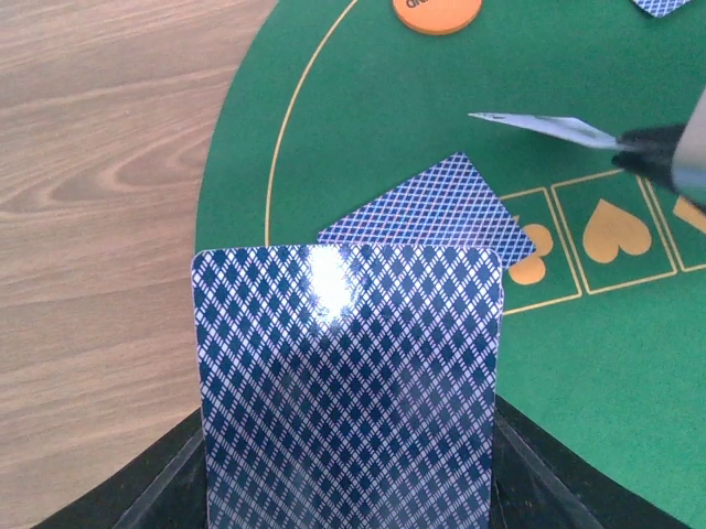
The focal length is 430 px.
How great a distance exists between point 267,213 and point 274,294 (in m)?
0.15

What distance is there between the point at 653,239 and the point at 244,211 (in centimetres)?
19.7

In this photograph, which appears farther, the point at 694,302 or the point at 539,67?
the point at 539,67

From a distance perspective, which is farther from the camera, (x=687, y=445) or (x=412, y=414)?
(x=687, y=445)

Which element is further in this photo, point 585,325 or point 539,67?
point 539,67

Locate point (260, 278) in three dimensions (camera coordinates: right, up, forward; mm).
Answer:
(-16, -2, 75)

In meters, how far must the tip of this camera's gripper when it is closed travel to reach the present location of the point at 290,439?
0.02

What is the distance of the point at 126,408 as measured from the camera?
0.665 feet

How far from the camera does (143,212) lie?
8.75 inches

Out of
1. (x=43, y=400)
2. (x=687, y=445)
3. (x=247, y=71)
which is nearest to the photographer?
(x=687, y=445)

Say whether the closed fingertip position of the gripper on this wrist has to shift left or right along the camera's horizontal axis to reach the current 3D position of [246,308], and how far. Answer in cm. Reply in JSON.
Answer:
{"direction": "left", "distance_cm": 1.9}

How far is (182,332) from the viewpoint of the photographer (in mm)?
208

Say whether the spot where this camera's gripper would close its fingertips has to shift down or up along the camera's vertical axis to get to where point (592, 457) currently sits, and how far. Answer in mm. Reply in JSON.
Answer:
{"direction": "down", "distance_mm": 47}

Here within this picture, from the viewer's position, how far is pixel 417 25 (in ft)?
0.75

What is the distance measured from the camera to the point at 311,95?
0.23m

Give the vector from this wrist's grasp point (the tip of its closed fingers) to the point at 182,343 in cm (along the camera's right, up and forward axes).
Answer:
(-8.2, -0.1, 11.2)

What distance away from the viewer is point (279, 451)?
8.0 centimetres

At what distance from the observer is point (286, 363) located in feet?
0.25

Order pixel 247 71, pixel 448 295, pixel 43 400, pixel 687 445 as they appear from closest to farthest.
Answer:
pixel 448 295
pixel 687 445
pixel 43 400
pixel 247 71

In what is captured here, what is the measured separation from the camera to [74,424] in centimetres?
20.2

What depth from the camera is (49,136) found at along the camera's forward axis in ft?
0.77

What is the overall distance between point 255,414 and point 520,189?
0.18 metres

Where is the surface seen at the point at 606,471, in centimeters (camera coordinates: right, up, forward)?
(10.9, -8.7, 18.3)

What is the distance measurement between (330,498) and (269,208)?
0.16 m

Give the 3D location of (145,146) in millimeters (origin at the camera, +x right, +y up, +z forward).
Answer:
(-111, 66, 230)

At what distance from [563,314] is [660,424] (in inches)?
2.39
